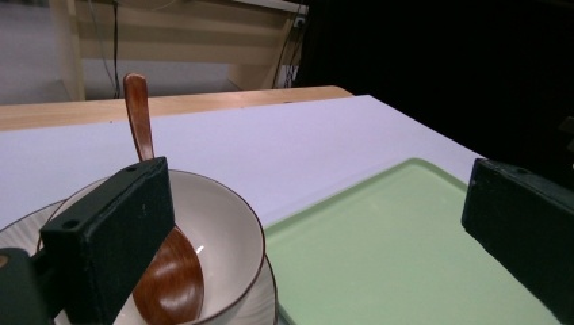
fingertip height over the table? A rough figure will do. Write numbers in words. Fifteen centimetres.
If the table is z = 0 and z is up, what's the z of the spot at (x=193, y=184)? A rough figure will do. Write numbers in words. Seven centimetres.
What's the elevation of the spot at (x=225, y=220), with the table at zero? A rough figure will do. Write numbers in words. Five centimetres.
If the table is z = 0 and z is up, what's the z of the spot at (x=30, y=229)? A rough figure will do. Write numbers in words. Three centimetres.
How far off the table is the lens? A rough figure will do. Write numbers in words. Twenty-one centimetres.
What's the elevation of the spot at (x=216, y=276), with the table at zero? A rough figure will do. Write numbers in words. Three centimetres.
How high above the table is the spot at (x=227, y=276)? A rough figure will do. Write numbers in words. Four centimetres.
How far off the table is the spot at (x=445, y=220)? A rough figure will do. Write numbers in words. Zero centimetres.
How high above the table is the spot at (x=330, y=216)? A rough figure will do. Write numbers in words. Zero centimetres.
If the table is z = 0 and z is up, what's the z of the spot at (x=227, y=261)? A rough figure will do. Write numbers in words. Four centimetres.
